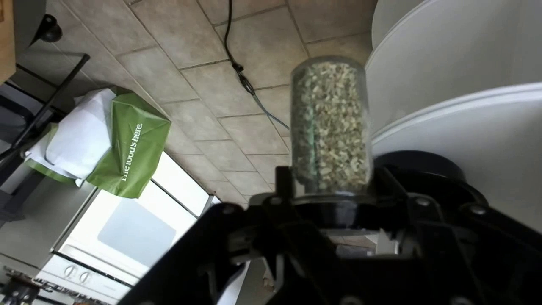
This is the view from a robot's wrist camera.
The distance separating the spice bottle at (332, 127) and the green bag at (131, 148) is roughly 5.4 feet.
In camera coordinates, the green bag at (131, 148) has a depth of 5.2 feet.
The vector from the spot at (59, 134) to the spot at (435, 31) has a length of 5.2 feet.
Checking the spot at (208, 205) against the spice bottle at (332, 127), the farther from the camera turns out to be the spot at (208, 205).
Measured from the camera, the spot at (59, 134) is 4.8 feet away.
Measured from the camera, the spot at (118, 115) is 5.2 feet away.
Measured from the camera, the spot at (158, 171) is 6.7 feet away.
